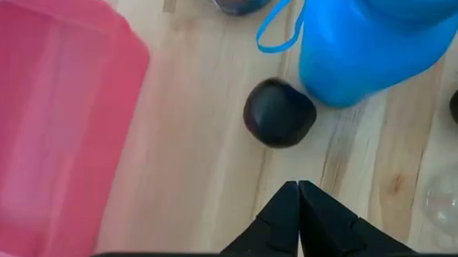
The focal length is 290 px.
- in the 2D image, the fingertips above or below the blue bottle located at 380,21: Below.
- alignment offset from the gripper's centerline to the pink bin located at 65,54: 21 cm to the left; 4 cm up.
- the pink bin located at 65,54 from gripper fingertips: 29 cm.
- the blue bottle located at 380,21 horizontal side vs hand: Right.
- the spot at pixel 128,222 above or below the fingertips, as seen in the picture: Below.
